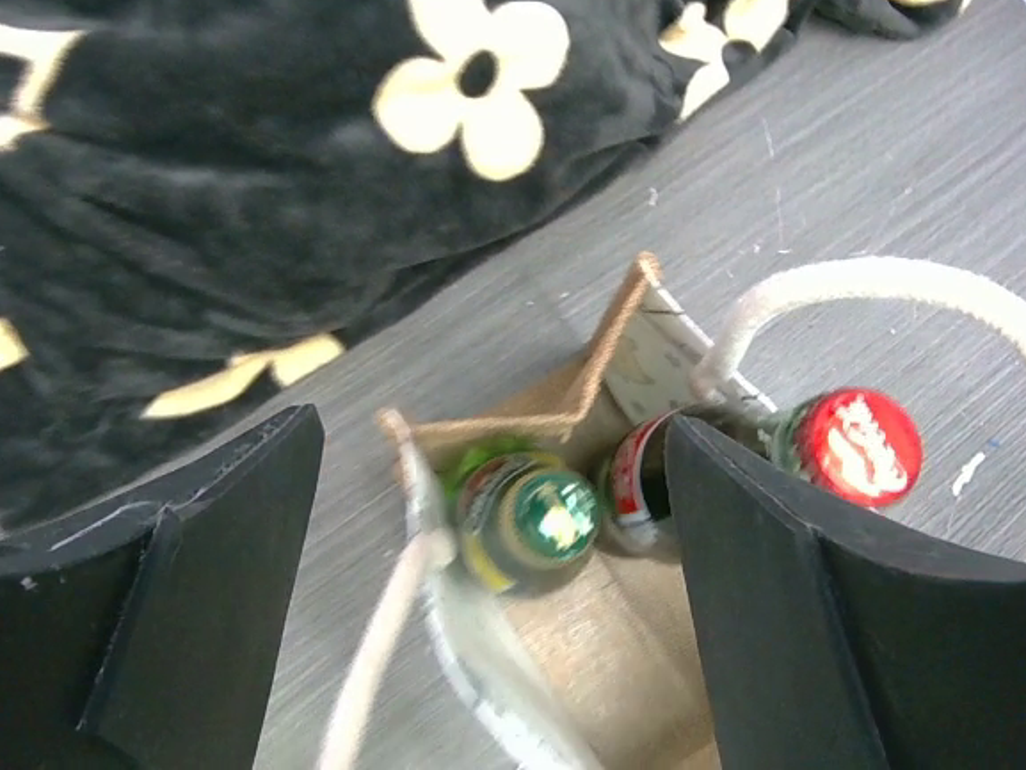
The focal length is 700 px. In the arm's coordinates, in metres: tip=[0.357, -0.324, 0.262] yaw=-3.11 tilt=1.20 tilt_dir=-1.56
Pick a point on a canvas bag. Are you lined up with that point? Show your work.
Canvas bag: pixel (582, 676)
Where the gripper would land if lowered straight down: (478, 490)
Offset right in the picture ≈ 0.058 m
Offset up in the picture ≈ -0.081 m
Picture right, in the arm's axes = (cos(yaw), sin(yaw)) = (cos(-3.11), sin(-3.11)) = (-1.000, -0.032)
Picture up, in the arm's axes = (-sin(yaw), cos(yaw)) = (0.032, -1.000)
Move = offset right × picture right + offset up × picture up = 0.058 × (-1.000, -0.032) + (-0.081) × (0.032, -1.000) = (-0.061, 0.079) m
New position = tip + move = (0.357, -0.324) + (-0.061, 0.079) = (0.296, -0.245) m
Distance to move = √((-0.061)² + 0.079²) = 0.100 m
Lined up (within 0.02 m)? 0.100 ≥ 0.02, so no
